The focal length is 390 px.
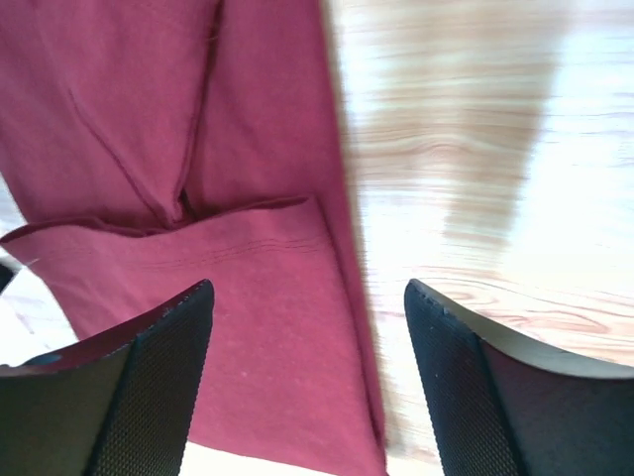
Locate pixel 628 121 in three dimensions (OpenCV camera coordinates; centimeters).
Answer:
(10.5, -3.8, 12.5)

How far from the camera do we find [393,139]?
15.6 centimetres

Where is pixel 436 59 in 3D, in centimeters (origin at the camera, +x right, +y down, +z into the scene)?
(4.5, -6.3, 13.7)

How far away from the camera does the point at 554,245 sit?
0.499 feet

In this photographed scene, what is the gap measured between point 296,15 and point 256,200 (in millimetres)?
84

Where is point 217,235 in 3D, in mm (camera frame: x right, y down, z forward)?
(-51, 0, 206)

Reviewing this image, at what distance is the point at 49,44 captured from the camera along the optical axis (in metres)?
0.188

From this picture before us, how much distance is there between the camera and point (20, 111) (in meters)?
0.224

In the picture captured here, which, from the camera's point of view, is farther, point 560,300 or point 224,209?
point 224,209

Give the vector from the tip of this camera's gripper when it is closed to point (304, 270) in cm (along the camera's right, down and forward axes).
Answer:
(-0.3, -0.2, 5.4)

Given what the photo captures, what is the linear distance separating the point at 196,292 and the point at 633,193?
15.6 cm

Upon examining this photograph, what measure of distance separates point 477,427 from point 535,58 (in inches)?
4.59

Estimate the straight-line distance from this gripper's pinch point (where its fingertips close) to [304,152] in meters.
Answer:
0.061

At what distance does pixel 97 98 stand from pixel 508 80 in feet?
0.607

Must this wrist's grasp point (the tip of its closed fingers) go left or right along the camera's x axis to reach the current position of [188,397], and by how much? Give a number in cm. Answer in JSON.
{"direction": "left", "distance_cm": 3.7}

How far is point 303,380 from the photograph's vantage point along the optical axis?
0.246 metres

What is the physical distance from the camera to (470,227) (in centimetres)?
16.1

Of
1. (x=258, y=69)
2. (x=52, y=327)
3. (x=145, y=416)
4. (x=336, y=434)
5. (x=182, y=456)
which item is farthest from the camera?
(x=52, y=327)

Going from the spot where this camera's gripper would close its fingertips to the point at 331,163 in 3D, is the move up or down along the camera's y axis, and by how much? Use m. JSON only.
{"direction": "up", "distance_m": 0.052}

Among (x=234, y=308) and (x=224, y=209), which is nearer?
(x=224, y=209)

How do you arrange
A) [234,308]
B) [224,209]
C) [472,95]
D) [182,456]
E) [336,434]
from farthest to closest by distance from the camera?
1. [336,434]
2. [234,308]
3. [224,209]
4. [472,95]
5. [182,456]

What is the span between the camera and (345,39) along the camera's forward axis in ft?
0.474

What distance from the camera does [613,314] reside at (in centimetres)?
15.7

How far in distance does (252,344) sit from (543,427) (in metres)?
0.205

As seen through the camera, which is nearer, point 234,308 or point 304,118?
point 304,118

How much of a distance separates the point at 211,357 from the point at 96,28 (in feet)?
0.667

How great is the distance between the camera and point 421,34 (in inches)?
5.32
